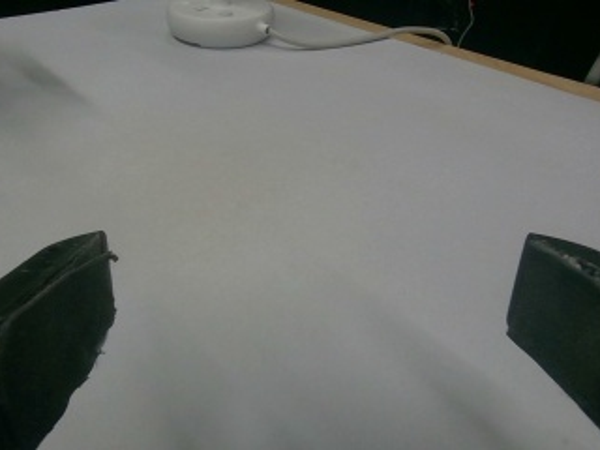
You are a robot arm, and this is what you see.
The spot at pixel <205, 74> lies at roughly 36.6 centimeters from the camera.
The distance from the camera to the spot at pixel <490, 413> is 15.4 centimeters.
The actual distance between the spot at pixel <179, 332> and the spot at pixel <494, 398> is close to 12.5 centimeters.
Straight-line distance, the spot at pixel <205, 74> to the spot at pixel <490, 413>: 33.5 centimeters.
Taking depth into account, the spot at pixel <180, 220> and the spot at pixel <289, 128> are 12.3 centimeters apart.
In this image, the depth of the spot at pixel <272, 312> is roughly 17.9 centimeters.
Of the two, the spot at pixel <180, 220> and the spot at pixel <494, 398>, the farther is the spot at pixel <180, 220>.
